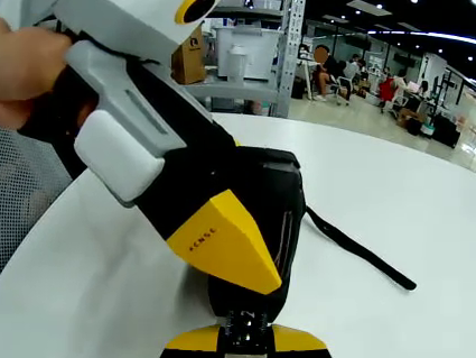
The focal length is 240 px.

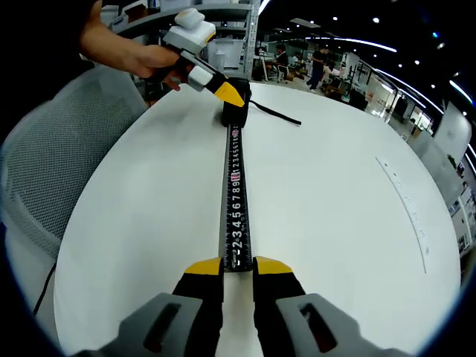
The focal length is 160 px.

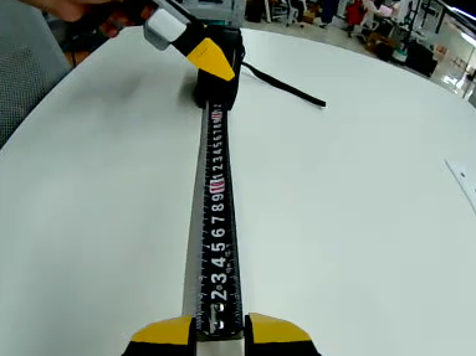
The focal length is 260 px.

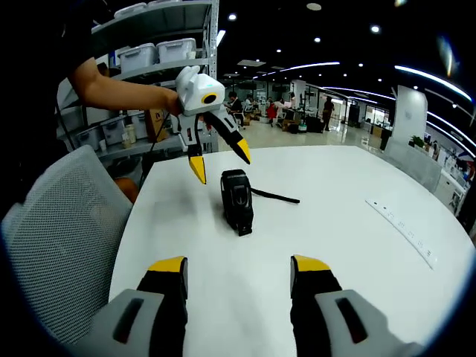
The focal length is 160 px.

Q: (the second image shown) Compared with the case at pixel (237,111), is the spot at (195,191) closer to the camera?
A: Yes
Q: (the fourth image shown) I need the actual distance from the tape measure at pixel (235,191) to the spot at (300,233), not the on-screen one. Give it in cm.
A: They're about 14.1 centimetres apart.
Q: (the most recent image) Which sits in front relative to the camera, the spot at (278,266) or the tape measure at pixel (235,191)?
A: The spot at (278,266).
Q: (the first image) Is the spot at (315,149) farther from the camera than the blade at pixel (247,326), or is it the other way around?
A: The more distant is the spot at (315,149).
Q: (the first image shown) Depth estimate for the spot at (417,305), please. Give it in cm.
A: Roughly 13.4 centimetres.
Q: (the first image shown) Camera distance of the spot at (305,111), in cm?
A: The depth is 343.9 centimetres.
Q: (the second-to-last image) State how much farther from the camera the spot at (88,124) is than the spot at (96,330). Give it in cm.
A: My estimate is 12.8 centimetres.
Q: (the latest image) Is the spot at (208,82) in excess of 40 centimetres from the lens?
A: No
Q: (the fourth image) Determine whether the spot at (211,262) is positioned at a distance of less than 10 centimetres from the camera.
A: No
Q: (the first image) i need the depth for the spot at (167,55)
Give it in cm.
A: It's roughly 14.4 centimetres from the lens.
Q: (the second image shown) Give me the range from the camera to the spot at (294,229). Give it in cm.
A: Around 15.6 centimetres.
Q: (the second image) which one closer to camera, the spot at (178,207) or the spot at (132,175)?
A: That's the spot at (178,207).
